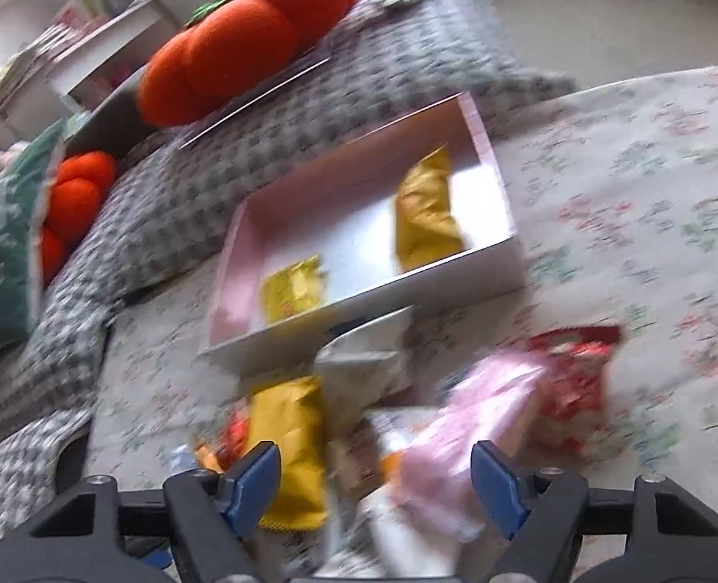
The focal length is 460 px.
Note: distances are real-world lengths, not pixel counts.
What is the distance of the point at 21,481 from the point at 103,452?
4.60 inches

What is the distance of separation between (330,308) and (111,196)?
2.179 ft

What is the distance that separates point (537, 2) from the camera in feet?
4.573

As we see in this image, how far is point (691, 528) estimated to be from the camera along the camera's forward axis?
0.061 meters

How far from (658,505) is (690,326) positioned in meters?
0.199

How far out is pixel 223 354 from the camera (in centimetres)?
35.7

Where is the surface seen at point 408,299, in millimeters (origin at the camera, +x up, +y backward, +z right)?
(-5, -298, 32)

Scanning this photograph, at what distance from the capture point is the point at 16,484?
1.270ft

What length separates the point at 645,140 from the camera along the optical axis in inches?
12.55

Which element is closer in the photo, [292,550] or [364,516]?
[364,516]

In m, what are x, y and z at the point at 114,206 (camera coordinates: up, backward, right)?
(0.155, -0.715, -0.416)

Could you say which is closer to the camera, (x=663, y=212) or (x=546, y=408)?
(x=546, y=408)

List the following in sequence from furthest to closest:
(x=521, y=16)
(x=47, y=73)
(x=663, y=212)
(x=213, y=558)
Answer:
1. (x=521, y=16)
2. (x=47, y=73)
3. (x=663, y=212)
4. (x=213, y=558)

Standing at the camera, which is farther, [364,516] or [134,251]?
[134,251]

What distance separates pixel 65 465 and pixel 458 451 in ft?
1.511

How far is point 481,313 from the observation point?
29.6 cm

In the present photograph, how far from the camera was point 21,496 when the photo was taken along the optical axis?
0.375m

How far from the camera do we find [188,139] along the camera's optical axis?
1.986 ft

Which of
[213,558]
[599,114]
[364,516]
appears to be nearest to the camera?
[213,558]

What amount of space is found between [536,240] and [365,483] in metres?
0.200

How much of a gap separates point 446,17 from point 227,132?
32.0 cm

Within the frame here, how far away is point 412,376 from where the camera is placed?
29.2cm

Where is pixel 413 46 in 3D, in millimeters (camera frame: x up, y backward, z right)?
(274, -467, 57)
